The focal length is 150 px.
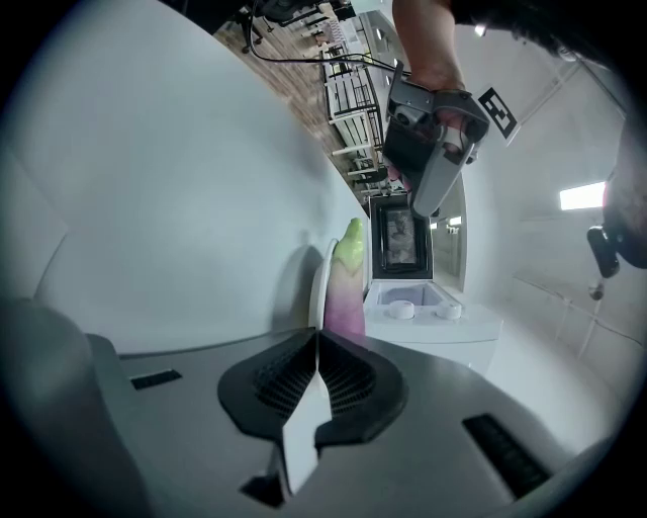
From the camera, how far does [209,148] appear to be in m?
0.061

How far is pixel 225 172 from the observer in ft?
0.237

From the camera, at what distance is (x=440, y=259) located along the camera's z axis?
3572mm

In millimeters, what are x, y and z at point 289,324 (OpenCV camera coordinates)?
(-28, 62, 127)

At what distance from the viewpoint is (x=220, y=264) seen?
73 mm

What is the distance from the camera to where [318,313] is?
11.8 centimetres

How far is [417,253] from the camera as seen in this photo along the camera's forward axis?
21.58 inches

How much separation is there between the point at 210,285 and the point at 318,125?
115.45 inches

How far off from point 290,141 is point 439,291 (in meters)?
0.509

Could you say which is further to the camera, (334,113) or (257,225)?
(334,113)

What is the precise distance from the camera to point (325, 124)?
7.591 feet

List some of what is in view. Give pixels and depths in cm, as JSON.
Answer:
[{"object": "eggplant", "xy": [344, 292], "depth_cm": 12.9}]

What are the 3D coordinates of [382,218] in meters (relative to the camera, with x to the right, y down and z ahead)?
(0.260, -0.153, 0.614)

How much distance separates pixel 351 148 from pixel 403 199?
285.2 centimetres

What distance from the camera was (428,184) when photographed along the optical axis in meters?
0.143

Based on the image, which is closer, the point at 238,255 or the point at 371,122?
the point at 238,255

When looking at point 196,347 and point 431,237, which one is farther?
point 431,237

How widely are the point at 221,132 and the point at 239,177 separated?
3.0 cm
